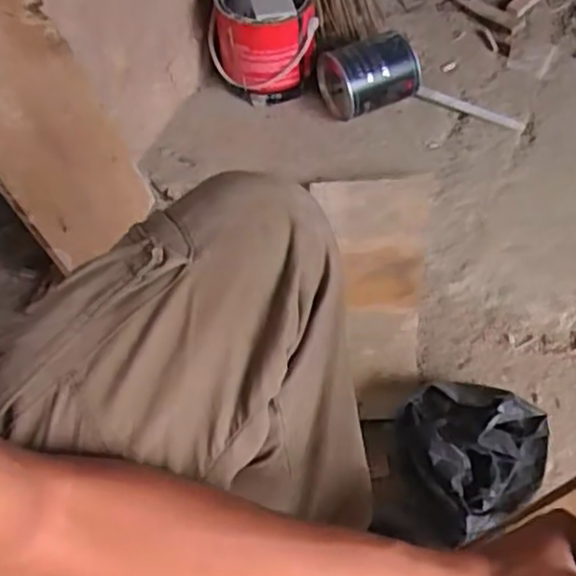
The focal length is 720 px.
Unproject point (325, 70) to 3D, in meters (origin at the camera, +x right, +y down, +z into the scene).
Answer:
(0.058, -0.338, 1.096)

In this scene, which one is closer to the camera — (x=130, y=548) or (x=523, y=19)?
(x=130, y=548)

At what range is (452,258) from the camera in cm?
95.8

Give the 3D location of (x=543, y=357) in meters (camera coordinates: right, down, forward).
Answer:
(0.324, 0.088, 0.903)

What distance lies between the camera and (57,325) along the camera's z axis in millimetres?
427

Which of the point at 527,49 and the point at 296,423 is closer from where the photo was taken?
the point at 296,423

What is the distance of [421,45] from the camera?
47.53 inches

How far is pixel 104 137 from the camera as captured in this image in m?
0.904

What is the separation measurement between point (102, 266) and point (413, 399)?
0.495 meters

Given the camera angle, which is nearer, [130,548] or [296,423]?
[130,548]

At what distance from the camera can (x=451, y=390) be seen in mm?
814

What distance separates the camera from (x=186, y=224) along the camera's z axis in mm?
436

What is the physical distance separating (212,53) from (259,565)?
908 mm

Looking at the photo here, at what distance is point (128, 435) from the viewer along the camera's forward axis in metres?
0.428

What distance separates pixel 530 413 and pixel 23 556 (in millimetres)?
598

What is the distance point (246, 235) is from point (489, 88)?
0.872 metres

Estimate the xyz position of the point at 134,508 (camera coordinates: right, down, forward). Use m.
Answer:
(-0.080, 0.115, 0.394)

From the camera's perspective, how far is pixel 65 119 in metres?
0.837

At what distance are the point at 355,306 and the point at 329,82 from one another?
39.5 cm

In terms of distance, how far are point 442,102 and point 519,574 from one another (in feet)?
2.777

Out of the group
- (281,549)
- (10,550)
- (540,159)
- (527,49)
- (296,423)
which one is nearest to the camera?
(10,550)

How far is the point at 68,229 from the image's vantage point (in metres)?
0.879

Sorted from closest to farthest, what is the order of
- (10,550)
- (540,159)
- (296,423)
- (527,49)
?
(10,550), (296,423), (540,159), (527,49)
